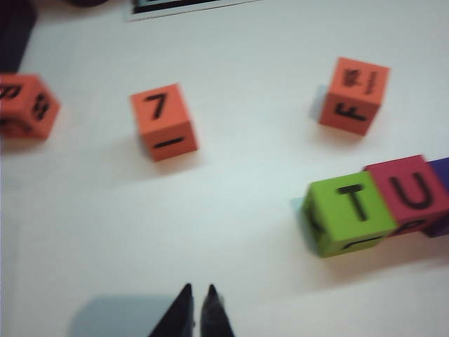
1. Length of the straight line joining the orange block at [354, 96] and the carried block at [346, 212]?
12.0 centimetres
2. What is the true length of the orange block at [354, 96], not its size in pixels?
6.8 centimetres
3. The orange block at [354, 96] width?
4.8 centimetres
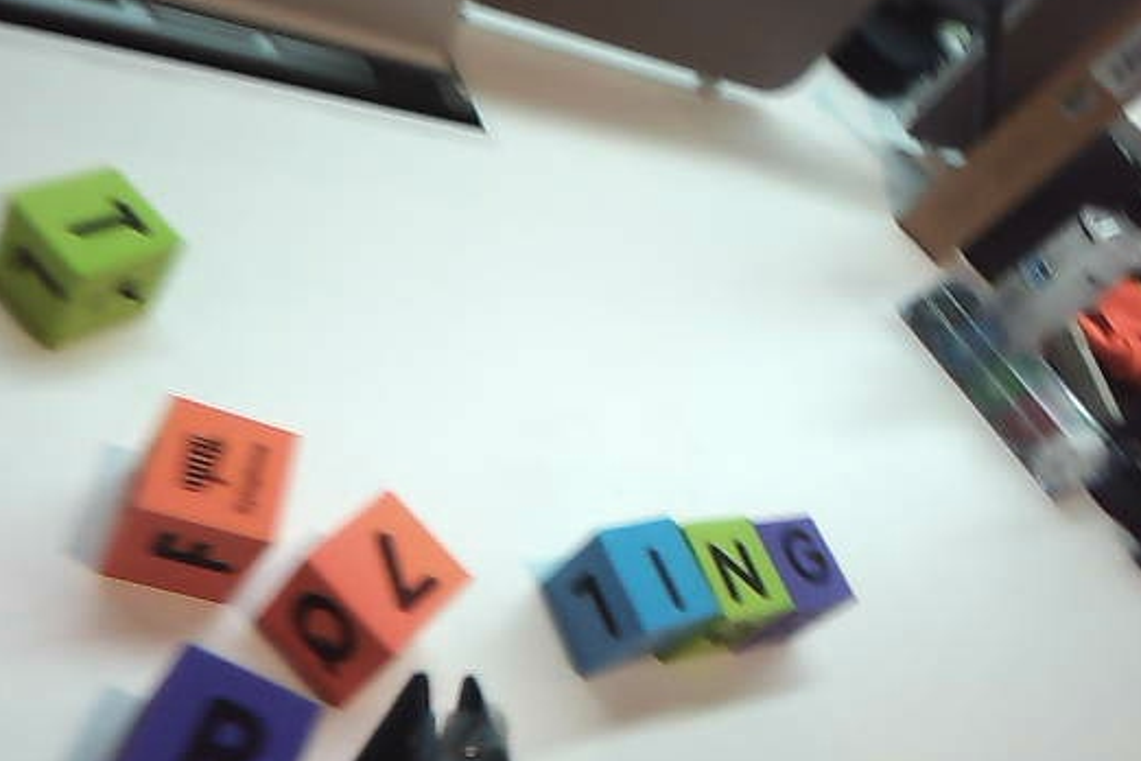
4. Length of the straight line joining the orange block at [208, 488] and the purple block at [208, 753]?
9.3 centimetres
